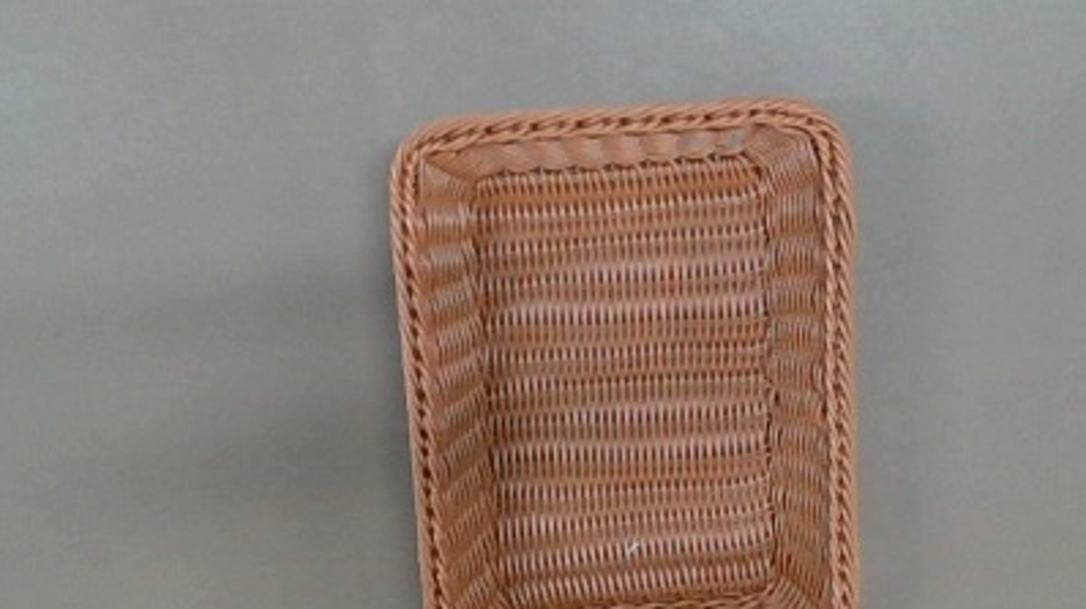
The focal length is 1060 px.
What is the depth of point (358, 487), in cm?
65.2
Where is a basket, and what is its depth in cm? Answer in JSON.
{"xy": [626, 282], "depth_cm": 62.4}
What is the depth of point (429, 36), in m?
0.607
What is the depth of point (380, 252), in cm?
62.8
